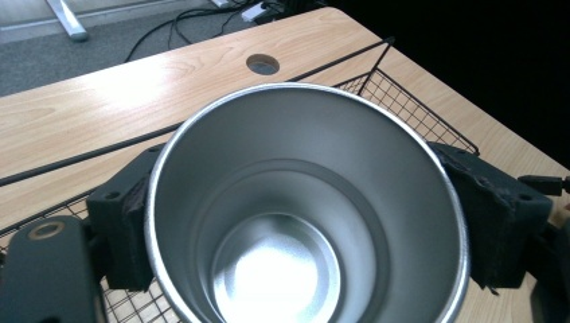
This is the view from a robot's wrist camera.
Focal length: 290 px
The distance between the lens and the spot at 344,65 is 46.6 centimetres.
The distance separating the spot at 160,45 and the spot at 444,105 is roughly 139.4 centimetres.
Looking at the spot at 309,260 and the spot at 416,214, what sits nearer the lens is the spot at 416,214.
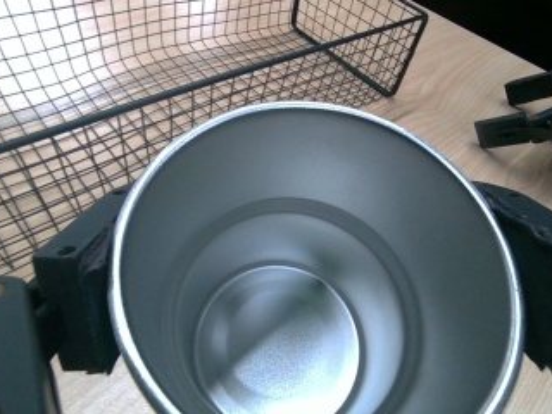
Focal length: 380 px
The distance between the lens and the spot at 483,250 is 7.4 centimetres.
The distance separating the spot at 432,225 and the spot at 466,130 is roughly 29.6 centimetres.
Looking at the spot at 157,144 and the spot at 202,52, what sits nearer the lens is the spot at 157,144.
